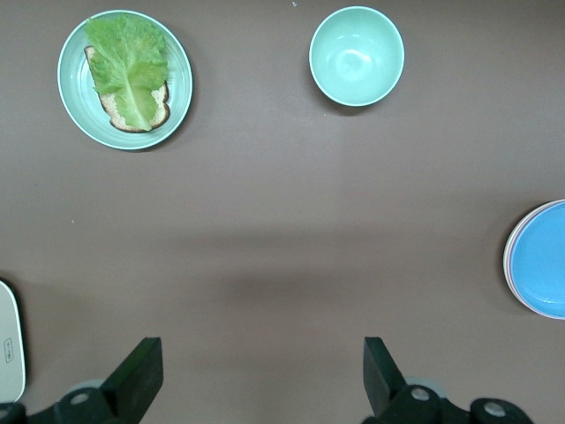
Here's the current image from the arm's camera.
Prompt: Distance of the spot at pixel (145, 334) from the lens? Roughly is fine. Tell me briefly.
Response: Along the camera's viewing axis, the spot at pixel (145, 334) is 59 cm out.

Prompt: The spot at pixel (161, 100): more than 100 cm from the lens or not?
Response: No.

Prompt: Depth estimate for the spot at pixel (330, 306), please. Roughly is fine. Tell me briefly.
Response: The depth of the spot at pixel (330, 306) is 59 cm.

Prompt: does the spot at pixel (72, 155) sit further than 20 cm away from the lens
Response: Yes.

